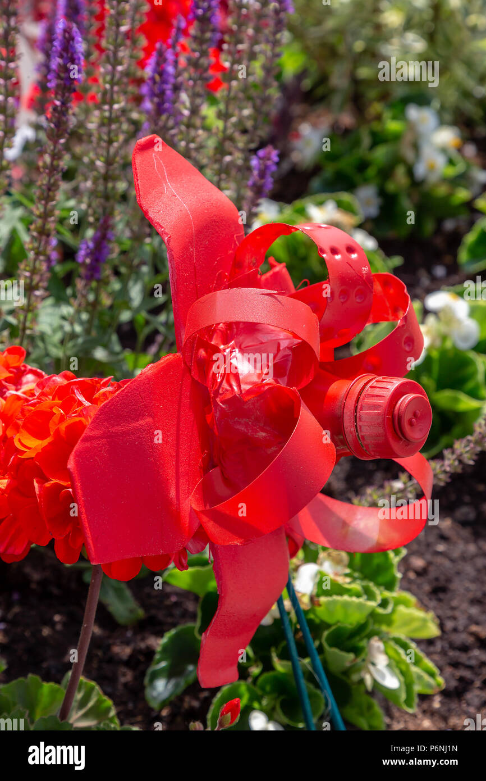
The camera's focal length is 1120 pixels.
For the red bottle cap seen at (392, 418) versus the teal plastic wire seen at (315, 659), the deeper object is the teal plastic wire.
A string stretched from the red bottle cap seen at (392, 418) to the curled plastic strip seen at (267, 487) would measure 0.052 m.
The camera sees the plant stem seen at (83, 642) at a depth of 0.461 m.
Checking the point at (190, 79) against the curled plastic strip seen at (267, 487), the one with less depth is the curled plastic strip seen at (267, 487).
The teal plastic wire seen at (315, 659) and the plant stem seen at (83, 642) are 0.102 m apart.
